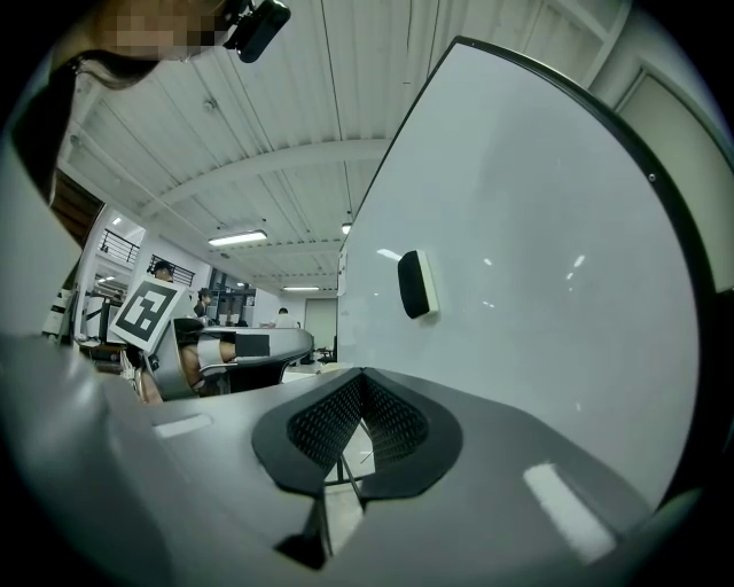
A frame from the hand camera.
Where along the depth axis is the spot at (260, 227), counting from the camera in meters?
2.44
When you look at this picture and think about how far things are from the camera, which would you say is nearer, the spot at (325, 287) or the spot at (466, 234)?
spot at (466, 234)
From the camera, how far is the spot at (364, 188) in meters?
1.85
